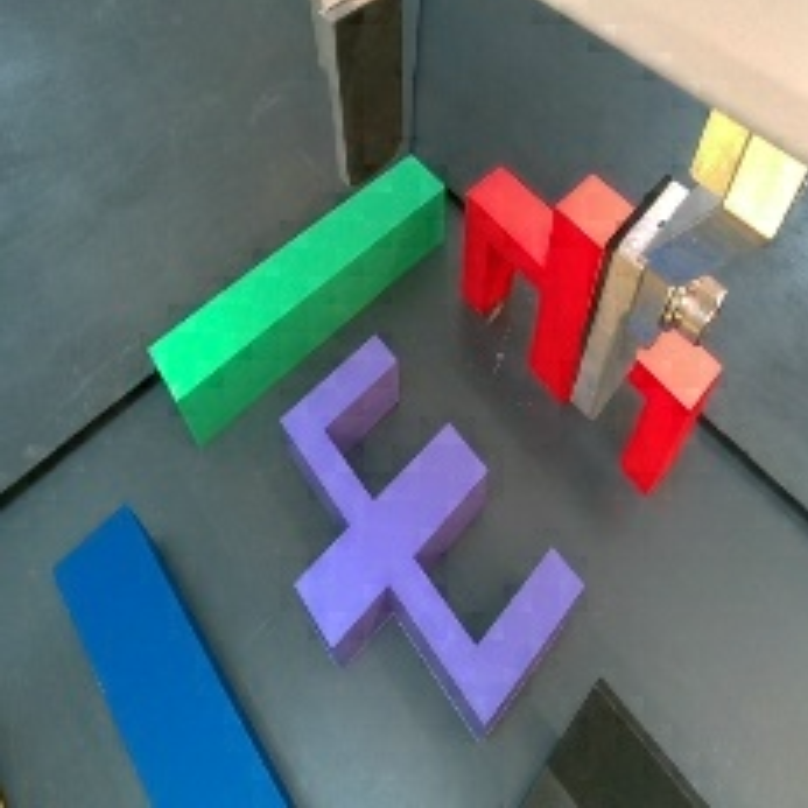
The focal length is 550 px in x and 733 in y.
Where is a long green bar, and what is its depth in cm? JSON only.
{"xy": [222, 358], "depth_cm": 30.7}
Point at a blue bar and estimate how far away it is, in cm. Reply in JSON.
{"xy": [183, 729], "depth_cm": 22.0}
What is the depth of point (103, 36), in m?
0.32
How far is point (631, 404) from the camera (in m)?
0.34
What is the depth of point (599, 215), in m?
0.27
